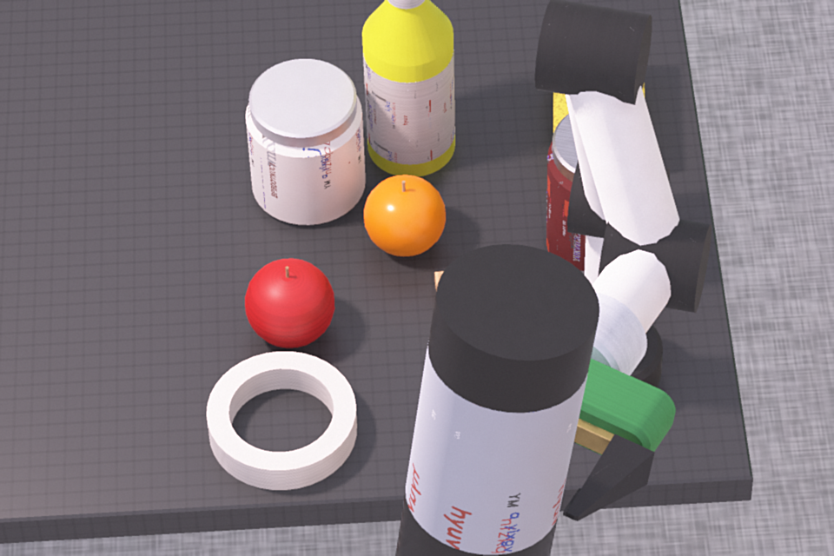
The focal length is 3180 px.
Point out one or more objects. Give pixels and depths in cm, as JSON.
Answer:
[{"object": "jar", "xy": [306, 142], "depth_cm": 235.9}]

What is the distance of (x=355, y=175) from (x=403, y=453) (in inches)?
9.45

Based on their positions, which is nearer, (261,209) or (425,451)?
(425,451)

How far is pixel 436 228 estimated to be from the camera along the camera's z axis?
2383 millimetres

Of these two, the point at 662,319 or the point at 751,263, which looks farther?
the point at 751,263

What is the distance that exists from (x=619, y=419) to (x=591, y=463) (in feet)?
1.49

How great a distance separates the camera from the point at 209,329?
7.773 ft

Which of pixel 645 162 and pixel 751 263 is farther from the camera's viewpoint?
pixel 751 263

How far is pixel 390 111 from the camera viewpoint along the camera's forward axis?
2.41 metres

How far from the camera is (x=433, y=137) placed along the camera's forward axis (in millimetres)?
2434

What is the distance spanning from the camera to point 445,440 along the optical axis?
1723 mm

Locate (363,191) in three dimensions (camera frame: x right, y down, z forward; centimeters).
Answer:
(-4.1, -6.7, 245.4)

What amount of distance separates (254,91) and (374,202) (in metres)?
0.12

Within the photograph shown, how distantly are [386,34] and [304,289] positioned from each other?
0.20 m

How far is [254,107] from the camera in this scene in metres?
2.37

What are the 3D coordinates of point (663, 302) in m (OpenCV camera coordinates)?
(0.149, 0.015, 1.927)

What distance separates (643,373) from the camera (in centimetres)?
229.2

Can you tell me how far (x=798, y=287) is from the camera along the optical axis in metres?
3.57
